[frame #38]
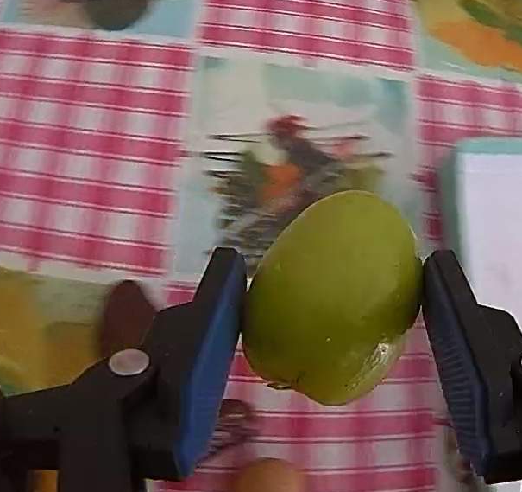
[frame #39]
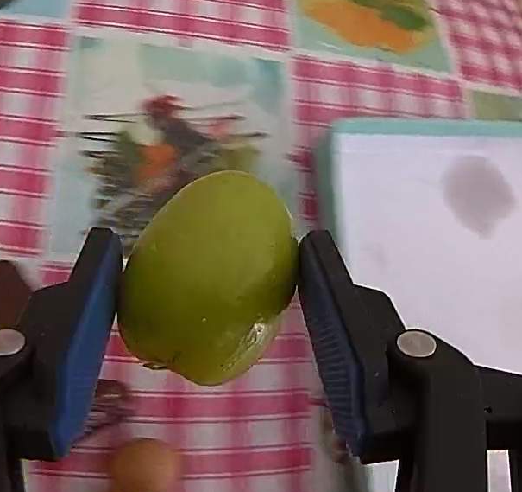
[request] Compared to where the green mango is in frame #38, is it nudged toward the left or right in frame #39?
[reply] left
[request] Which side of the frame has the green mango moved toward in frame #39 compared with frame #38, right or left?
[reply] left
